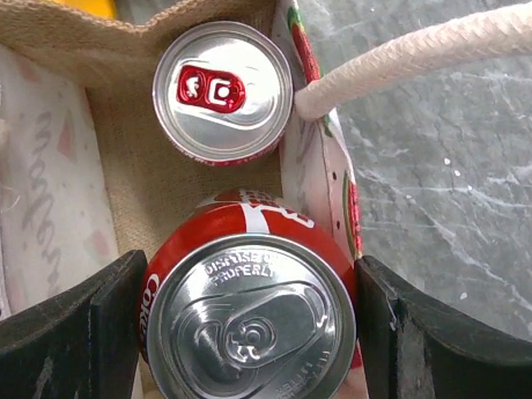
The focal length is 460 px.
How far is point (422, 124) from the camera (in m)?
0.304
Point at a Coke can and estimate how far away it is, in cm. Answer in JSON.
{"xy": [246, 323], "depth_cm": 11.3}
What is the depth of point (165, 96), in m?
0.165
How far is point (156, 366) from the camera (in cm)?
11.5
